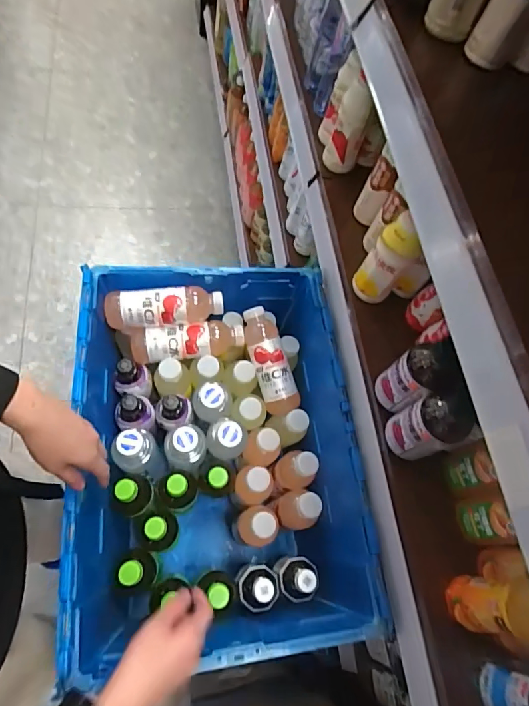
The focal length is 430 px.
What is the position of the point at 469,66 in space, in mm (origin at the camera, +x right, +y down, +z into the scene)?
(286, -400, 599)

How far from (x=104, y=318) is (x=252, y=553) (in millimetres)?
524

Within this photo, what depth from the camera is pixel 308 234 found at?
106.0 cm

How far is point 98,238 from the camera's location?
170.5 cm

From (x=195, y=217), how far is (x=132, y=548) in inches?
59.07

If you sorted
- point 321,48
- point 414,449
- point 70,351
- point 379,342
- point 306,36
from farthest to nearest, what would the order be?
point 70,351, point 306,36, point 321,48, point 379,342, point 414,449

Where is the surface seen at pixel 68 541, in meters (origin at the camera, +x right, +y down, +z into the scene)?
(-0.245, 0.237, 0.533)

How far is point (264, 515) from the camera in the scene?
663 mm

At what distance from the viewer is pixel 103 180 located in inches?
71.51

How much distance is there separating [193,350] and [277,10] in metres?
1.412

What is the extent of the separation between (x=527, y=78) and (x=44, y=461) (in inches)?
32.54

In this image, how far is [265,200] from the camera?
138.5 cm

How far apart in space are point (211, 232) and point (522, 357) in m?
1.683

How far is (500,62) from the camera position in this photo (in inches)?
22.99

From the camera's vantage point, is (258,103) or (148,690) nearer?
(148,690)

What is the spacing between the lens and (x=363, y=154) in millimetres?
873

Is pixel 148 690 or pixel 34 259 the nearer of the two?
pixel 148 690

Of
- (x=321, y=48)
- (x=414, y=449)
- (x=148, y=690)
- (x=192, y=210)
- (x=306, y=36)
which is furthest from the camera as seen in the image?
(x=192, y=210)

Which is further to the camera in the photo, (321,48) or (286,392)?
(321,48)

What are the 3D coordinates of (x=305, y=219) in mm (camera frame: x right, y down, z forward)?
(107, -347, 1113)

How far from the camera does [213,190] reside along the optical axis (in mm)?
1826

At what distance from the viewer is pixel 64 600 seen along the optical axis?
0.499 metres

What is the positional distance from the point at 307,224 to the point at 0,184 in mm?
1326
